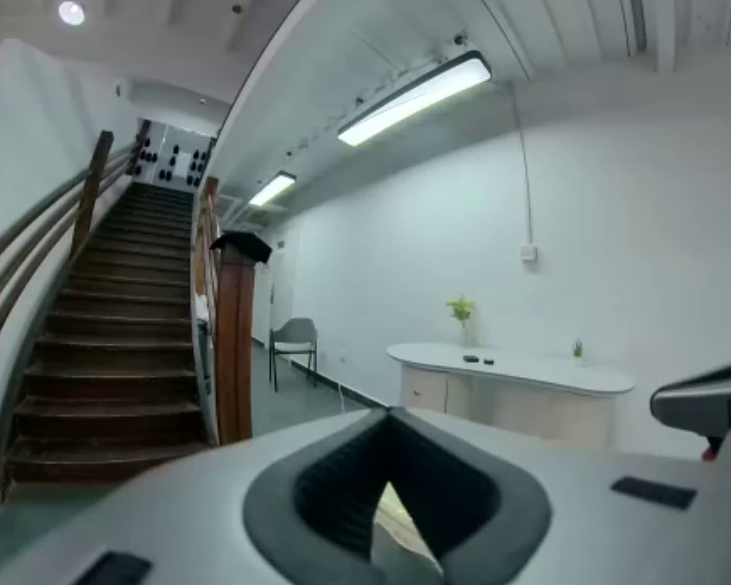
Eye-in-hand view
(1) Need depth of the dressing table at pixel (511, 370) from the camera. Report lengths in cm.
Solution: About 97.8 cm.
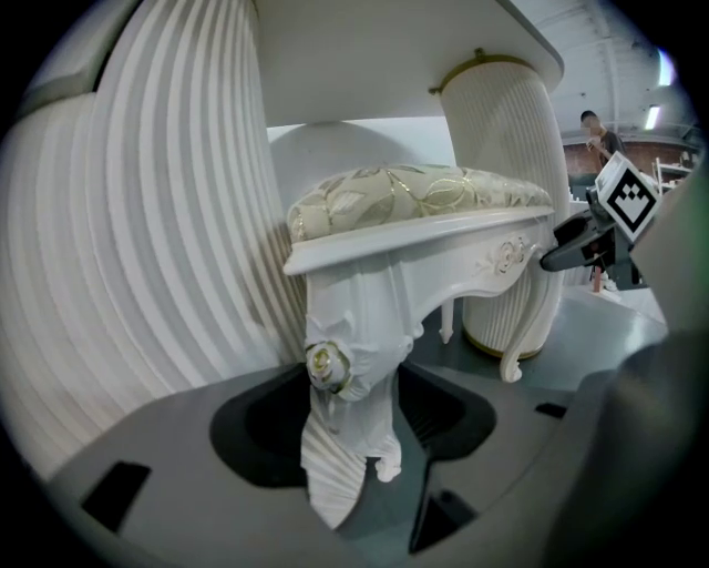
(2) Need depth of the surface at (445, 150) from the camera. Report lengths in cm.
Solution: About 51.0 cm.
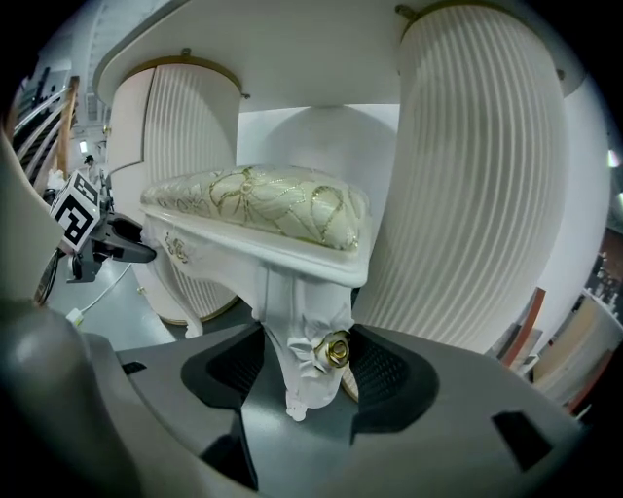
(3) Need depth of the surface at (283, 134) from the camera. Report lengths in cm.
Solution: About 48.5 cm.
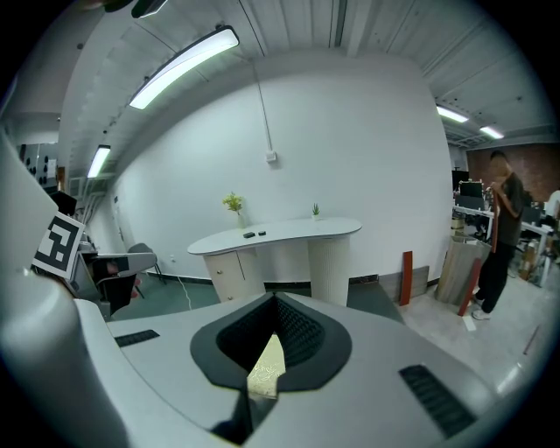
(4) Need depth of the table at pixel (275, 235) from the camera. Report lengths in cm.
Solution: About 80.1 cm.
